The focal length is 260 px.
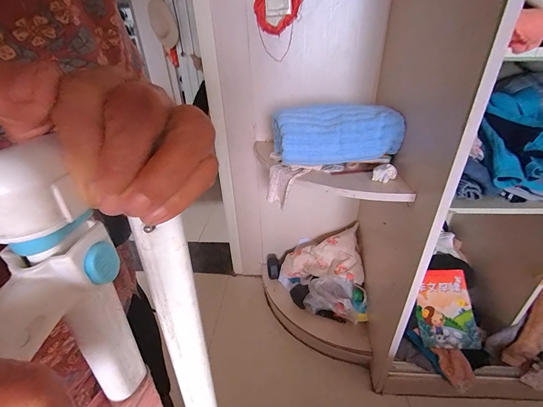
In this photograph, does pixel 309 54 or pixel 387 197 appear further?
pixel 309 54

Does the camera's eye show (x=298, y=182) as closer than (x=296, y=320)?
Yes

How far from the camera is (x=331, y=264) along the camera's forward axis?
49.12 inches

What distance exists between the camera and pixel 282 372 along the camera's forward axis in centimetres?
120.6

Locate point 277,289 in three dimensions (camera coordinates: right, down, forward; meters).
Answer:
(0.030, 0.436, 1.337)

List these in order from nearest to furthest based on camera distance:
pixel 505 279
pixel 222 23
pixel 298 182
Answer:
1. pixel 298 182
2. pixel 222 23
3. pixel 505 279

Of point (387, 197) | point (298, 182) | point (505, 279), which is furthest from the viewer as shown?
point (505, 279)

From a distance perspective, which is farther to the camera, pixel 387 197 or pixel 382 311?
pixel 382 311

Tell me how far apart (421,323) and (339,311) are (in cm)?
33.3

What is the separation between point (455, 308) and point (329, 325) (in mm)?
516

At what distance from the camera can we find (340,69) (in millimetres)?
950

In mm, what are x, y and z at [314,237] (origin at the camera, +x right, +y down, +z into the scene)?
(224, 177, 1380)

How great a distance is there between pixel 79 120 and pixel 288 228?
132.6 cm

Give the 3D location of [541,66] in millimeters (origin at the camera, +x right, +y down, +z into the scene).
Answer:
(946, -481, 920)

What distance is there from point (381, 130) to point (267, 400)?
116.7cm

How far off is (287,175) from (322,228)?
0.591 meters

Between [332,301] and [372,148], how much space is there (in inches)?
24.88

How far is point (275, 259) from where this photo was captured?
140.8 cm

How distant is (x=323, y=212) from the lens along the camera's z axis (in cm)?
130.8

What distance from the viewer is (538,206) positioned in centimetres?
74.2

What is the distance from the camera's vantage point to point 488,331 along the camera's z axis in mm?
1062

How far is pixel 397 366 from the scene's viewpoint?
103.3 cm

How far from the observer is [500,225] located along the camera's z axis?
43.09 inches
